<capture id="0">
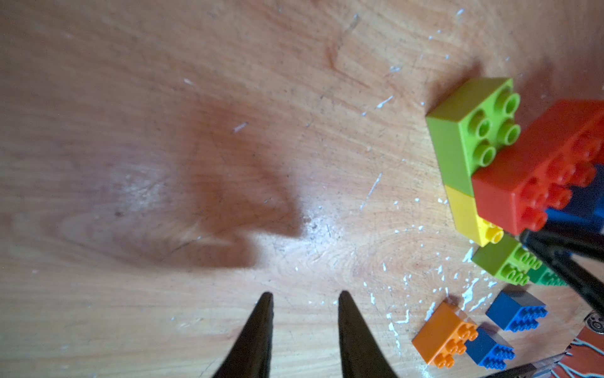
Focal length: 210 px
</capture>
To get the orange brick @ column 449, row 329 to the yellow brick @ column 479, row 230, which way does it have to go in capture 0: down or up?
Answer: Up
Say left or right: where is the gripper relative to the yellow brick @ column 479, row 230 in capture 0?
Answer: Left
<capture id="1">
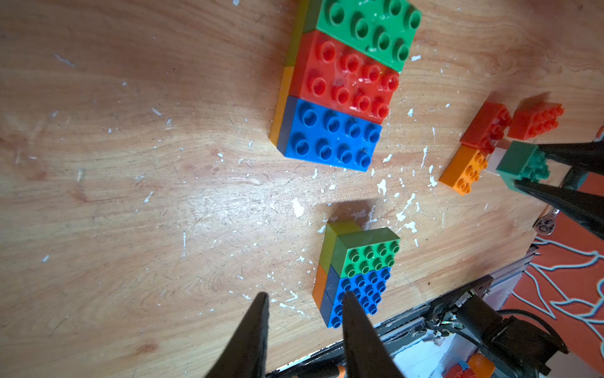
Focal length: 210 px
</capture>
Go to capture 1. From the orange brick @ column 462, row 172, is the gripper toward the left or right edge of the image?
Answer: Left
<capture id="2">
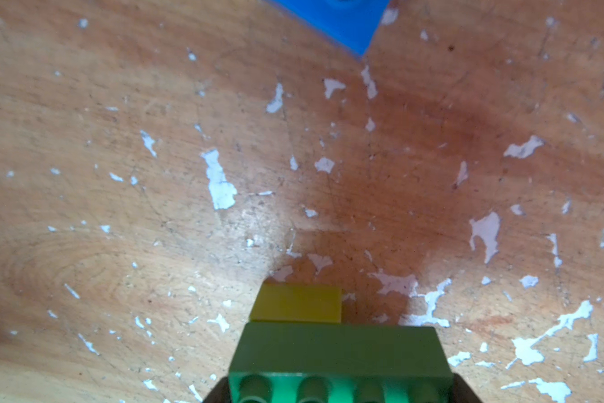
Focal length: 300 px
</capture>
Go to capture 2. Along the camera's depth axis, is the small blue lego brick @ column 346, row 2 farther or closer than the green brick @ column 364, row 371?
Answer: Closer
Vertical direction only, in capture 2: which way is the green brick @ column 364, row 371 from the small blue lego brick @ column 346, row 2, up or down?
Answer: Down
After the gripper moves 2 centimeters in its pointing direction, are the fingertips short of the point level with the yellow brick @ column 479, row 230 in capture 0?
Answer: Yep
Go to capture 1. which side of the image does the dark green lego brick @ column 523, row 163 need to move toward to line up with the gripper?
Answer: Left
